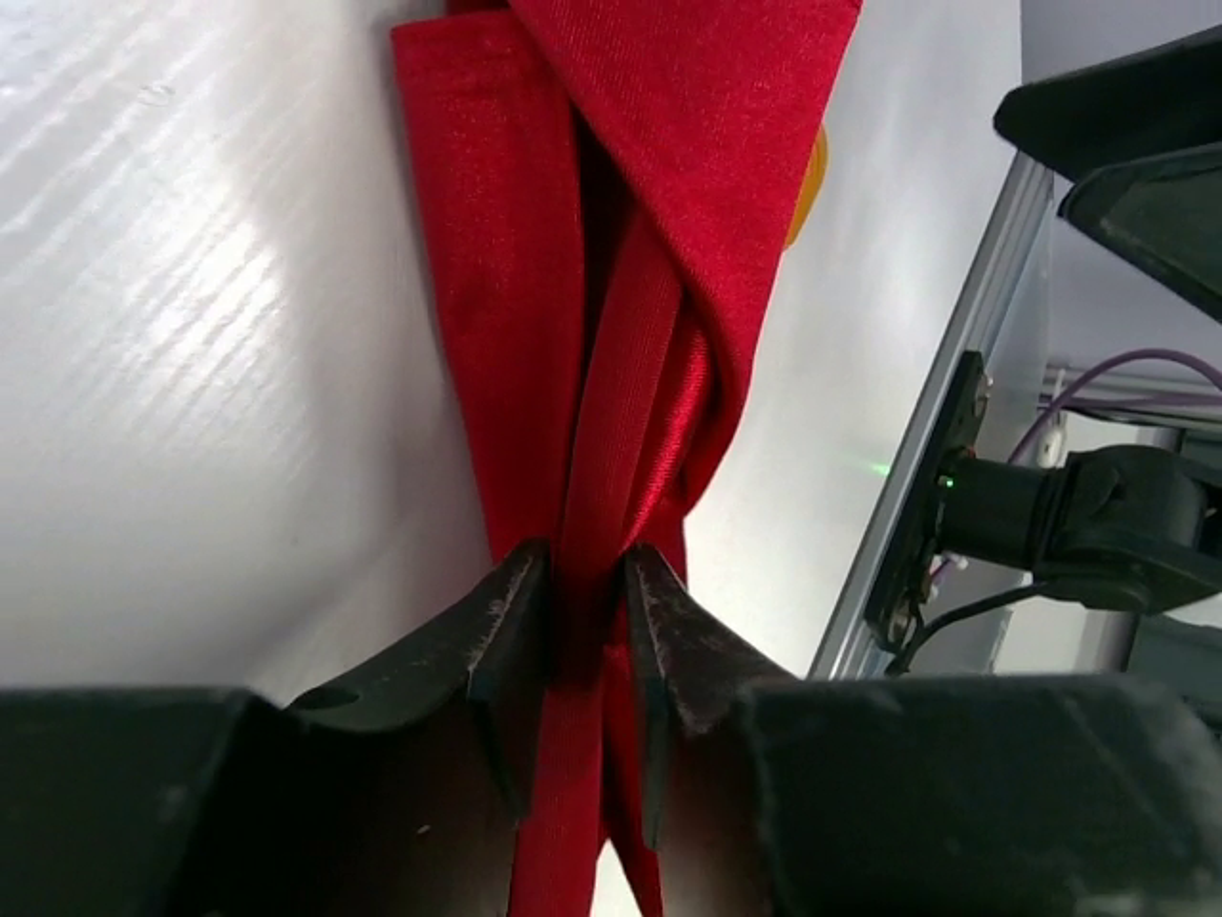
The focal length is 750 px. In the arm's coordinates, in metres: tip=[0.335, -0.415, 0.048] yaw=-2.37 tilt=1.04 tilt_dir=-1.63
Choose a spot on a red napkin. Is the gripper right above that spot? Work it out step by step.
Red napkin: at (613, 148)
Going straight down, the gripper lands at: (473, 516)
Gap right in the picture ≈ -0.001 m
Gap up in the picture ≈ 0.074 m
Picture right, in the arm's axes = (cos(yaw), sin(yaw)) = (cos(-2.37), sin(-2.37)) = (-0.717, -0.697)
Picture up, in the arm's axes = (-sin(yaw), cos(yaw)) = (0.697, -0.717)
Move = gap right × picture right + gap up × picture up = -0.001 × (-0.717, -0.697) + 0.074 × (0.697, -0.717) = (0.052, -0.052) m
Target = tip + move = (0.335, -0.415) + (0.052, -0.052) = (0.387, -0.467) m
Distance to move = √(0.052² + (-0.052)²) = 0.074 m
Lined up (within 0.02 m)? 0.074 ≥ 0.02, so no
